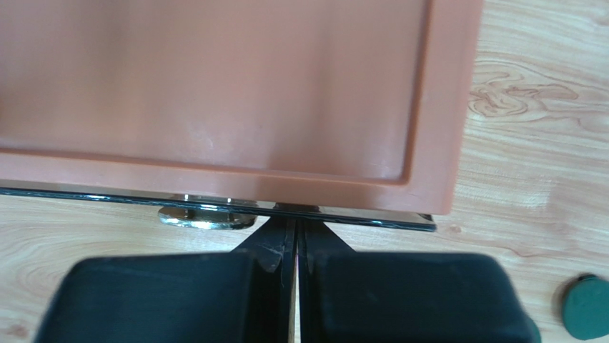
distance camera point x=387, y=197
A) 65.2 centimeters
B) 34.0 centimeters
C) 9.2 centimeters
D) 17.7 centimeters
C
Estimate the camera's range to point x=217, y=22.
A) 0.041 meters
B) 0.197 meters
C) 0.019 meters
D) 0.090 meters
D
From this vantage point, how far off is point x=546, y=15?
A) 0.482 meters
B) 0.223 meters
B
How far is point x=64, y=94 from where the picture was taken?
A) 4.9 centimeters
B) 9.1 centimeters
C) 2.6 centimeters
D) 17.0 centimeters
B
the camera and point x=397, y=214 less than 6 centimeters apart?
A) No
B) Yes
A
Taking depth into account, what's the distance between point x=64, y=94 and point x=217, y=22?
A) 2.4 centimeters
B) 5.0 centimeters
B
